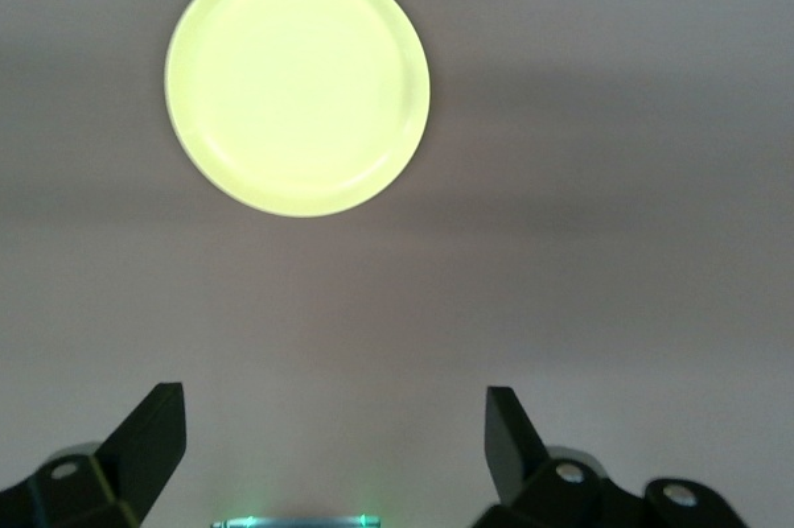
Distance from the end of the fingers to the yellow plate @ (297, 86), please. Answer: 26.3cm
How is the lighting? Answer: Dim and uneven
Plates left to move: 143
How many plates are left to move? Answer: There are 143 plates left to move.
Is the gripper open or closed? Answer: The gripper is open.
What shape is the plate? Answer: The plate is round.
